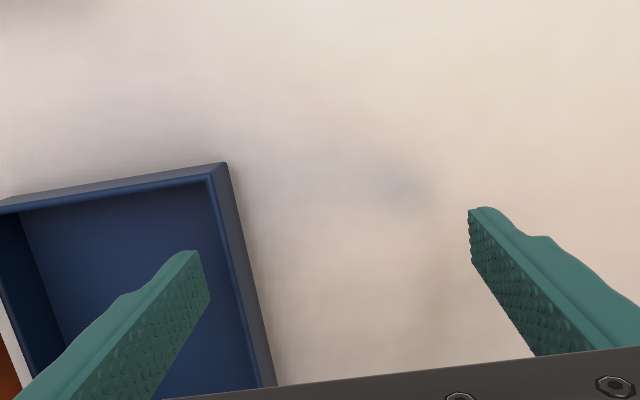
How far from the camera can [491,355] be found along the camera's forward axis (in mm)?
248

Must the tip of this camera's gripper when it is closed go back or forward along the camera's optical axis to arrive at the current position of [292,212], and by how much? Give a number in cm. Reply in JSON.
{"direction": "forward", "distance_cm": 4.8}

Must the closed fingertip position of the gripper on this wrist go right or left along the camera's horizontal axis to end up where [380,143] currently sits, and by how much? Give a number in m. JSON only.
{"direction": "right", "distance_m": 0.024}

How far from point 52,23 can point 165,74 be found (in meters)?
0.058

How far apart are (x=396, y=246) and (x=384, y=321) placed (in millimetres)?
45

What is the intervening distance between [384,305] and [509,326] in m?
0.069

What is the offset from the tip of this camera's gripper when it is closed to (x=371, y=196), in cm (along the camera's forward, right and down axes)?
(4.3, 2.1, -2.5)

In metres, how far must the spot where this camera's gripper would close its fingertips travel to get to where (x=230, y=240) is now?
0.055

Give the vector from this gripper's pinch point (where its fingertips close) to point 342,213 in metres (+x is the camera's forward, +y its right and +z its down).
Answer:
(0.046, 0.006, -0.016)

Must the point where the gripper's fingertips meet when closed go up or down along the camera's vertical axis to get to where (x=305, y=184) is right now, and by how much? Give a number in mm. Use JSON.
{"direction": "up", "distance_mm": 31}

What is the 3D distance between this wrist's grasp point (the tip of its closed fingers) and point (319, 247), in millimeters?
52

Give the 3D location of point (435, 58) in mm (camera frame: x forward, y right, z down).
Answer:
(208, 54, -66)

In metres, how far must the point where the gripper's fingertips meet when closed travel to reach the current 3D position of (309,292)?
0.066

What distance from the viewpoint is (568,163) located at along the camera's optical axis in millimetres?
218

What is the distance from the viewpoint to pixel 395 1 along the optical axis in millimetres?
202

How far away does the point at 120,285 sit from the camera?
0.801ft

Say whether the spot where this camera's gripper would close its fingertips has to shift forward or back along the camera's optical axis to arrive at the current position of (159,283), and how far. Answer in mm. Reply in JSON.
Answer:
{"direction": "back", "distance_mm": 28}

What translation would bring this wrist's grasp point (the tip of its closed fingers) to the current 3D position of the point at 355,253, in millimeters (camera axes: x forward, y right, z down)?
(52, 13, 5)

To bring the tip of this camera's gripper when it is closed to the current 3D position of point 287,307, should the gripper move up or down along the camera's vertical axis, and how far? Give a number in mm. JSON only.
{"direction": "down", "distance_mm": 36}

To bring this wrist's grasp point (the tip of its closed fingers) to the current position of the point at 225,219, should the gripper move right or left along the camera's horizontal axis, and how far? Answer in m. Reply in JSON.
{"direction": "left", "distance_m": 0.050}
